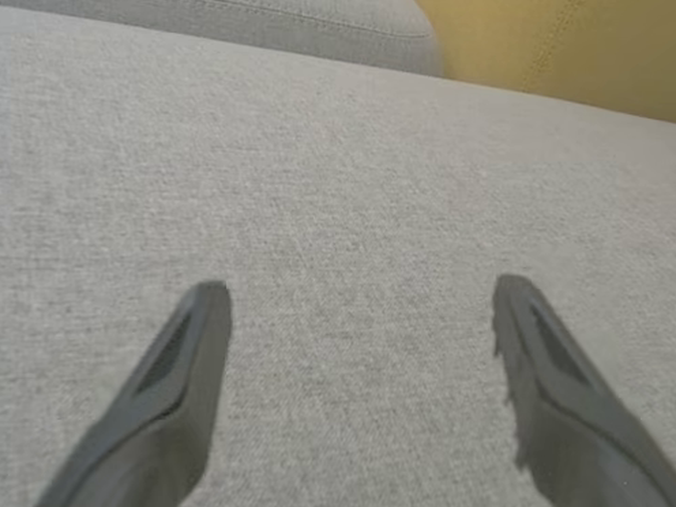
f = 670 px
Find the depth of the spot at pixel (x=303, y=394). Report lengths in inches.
6.4 in.
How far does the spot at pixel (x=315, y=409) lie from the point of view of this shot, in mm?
The camera is 161 mm from the spot at pixel (x=315, y=409).
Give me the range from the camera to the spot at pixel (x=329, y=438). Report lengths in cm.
Somewhere near 15.6 cm.
